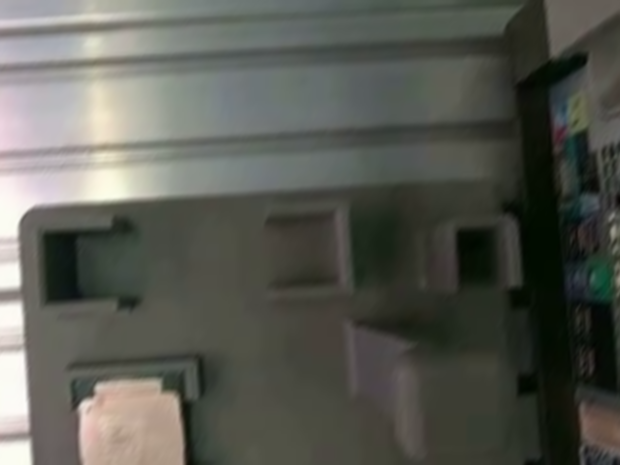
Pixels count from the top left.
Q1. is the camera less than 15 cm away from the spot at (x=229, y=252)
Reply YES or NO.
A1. NO.

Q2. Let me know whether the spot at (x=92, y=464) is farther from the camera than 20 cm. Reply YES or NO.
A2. YES.

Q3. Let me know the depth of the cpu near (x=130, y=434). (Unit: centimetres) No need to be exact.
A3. 32

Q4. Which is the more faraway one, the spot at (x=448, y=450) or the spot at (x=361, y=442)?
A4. spot at (x=361, y=442)

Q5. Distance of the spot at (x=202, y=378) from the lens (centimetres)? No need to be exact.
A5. 34

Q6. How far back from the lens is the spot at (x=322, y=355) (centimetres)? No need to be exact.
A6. 34

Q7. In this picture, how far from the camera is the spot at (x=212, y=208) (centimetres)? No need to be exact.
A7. 34

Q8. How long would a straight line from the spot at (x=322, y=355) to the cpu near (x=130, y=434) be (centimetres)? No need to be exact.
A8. 9

